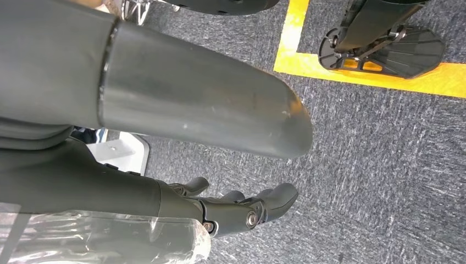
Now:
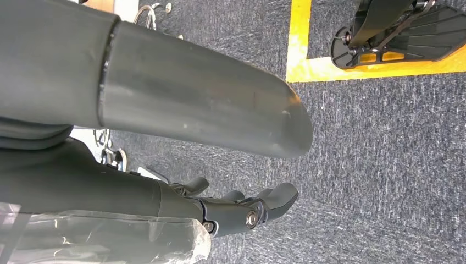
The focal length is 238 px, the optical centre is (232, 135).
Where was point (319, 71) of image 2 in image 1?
[305, 67]
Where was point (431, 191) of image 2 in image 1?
[378, 193]
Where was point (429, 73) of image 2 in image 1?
[400, 89]
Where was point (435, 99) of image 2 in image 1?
[399, 114]
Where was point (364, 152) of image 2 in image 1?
[330, 150]
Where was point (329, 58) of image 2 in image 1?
[316, 55]
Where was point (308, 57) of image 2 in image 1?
[298, 50]
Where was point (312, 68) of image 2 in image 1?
[300, 62]
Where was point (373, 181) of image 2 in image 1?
[333, 177]
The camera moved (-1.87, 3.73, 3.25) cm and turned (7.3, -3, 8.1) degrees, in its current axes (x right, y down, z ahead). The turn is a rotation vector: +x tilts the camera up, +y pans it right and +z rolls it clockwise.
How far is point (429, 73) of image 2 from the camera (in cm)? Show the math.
Match in image 1: (400, 89)
Lens distortion: small
Corrected for the turn = (400, 89) rotated by (-7.3, 3, -8.1) degrees = (409, 94)
Disparity in y = 94 - 73 = 21 px
Pixels from centre = 94 - 135 = -41 px
Depth = (focal length * move down - pixels from centre * move ahead) / disparity = (238 * 3.73 - (-41) * 3.25) / 21 = (887.74 - (-133.25)) / 21 = 1020.99 / 21 = 48.6 cm
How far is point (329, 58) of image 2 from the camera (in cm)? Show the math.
Match in image 1: (316, 55)
Lens distortion: small
Corrected for the turn = (316, 55) rotated by (-7.3, 3, -8.1) degrees = (317, 75)
Disparity in y = 75 - 58 = 17 px
Pixels from centre = 75 - 135 = -60 px
Depth = (focal length * move down - pixels from centre * move ahead) / disparity = (238 * 3.73 - (-60) * 3.25) / 17 = (887.74 - (-195)) / 17 = 1082.74 / 17 = 63.7 cm
